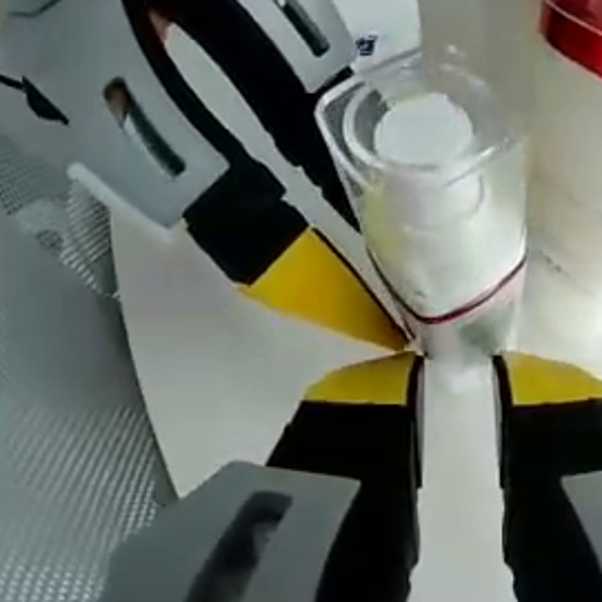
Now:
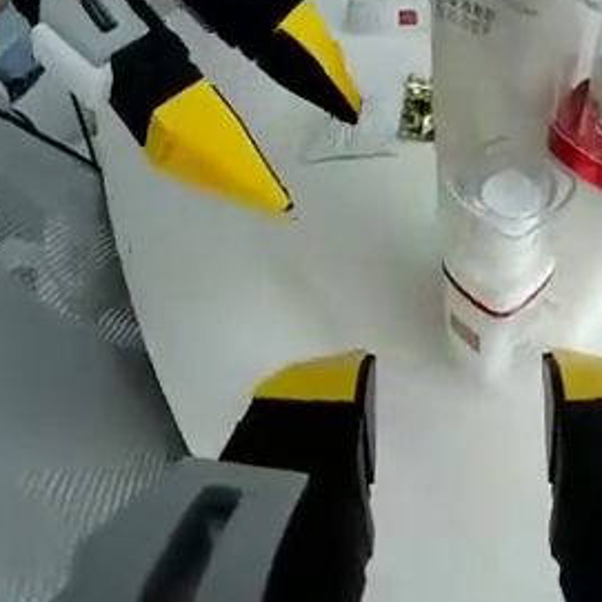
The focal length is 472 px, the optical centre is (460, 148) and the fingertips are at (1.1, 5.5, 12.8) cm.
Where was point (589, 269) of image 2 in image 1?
out of view
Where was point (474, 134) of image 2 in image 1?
[460, 29]
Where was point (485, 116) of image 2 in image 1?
out of view
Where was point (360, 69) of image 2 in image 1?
[378, 10]
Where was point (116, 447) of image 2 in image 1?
[95, 403]
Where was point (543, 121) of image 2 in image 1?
out of view
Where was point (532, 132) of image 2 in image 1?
[521, 13]
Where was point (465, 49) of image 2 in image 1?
out of view
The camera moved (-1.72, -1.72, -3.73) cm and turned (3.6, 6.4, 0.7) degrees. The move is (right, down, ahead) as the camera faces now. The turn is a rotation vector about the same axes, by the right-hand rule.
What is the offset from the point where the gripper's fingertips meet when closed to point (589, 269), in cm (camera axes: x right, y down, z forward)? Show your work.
Same point in image 1: out of view, so can't triangulate
Estimated depth: about 13.8 cm
Right of the camera: about 4.0 cm
Down from the camera: about 3.7 cm
Offset = (right, down, depth) - fingertips = (4.0, 3.7, 13.8) - (1.1, 5.5, 12.8) = (2.9, -1.8, 1.0) cm
Between the fingers? maybe
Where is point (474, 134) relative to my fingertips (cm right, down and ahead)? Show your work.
Same point in image 1: (460, 29)
Lens distortion: small
With the camera's turn undone = (460, 29) rotated by (-3.6, -6.4, -0.7) degrees = (406, 60)
Parallax in y = 60 - 134 = -74 px
Pixels from centre = 60 - 148 = -88 px
Depth = (focal length * move down - pixels from centre * move ahead) / parallax = (472 * (-1.72) - (-88) * (-3.73)) / (-74) = (-811.84 - 328.24) / (-74) = -1140.08 / (-74) = 15.4 cm
Right of the camera = (x - centre x) * depth / focal length = (474 - 460) * 15.4 / 472 = 0.5 cm
Down from the camera = (y - centre y) * depth / focal length = (134 - 148) * 15.4 / 472 = -0.5 cm
Offset = (right, down, depth) - fingertips = (0.5, -0.5, 15.4) - (1.1, 5.5, 12.8) = (-0.6, -6.0, 2.6) cm
Between the fingers? no
